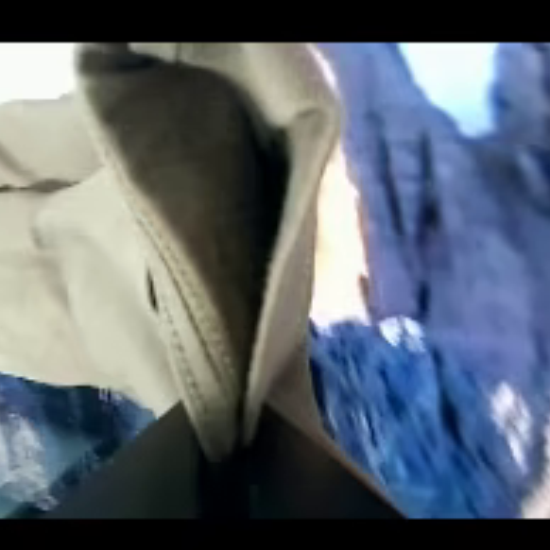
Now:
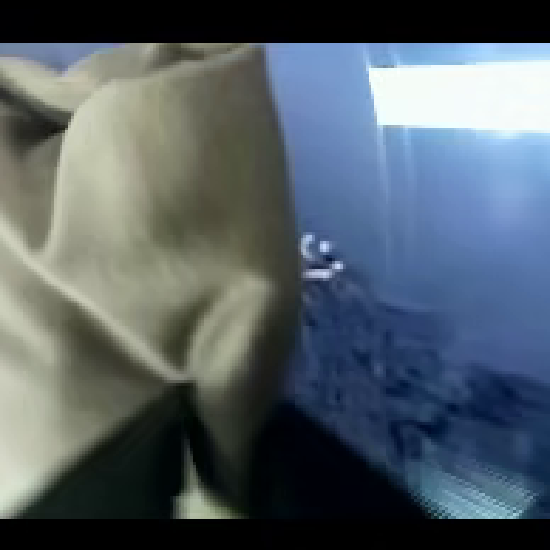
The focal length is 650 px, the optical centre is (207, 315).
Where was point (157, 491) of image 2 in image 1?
on the gripper
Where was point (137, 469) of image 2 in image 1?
on the gripper
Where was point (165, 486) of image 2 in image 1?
on the gripper
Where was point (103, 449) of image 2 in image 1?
on the gripper
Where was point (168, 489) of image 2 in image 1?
on the gripper
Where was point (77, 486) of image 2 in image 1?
on the gripper
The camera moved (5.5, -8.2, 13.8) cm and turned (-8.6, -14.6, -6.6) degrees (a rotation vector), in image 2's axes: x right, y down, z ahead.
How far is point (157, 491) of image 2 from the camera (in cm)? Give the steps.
Same point in image 1: it moves with the camera, so can't triangulate
Depth by eye ≈ 12.6 cm
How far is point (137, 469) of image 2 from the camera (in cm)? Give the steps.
Same point in image 1: it moves with the camera, so can't triangulate
Depth by eye ≈ 11.5 cm
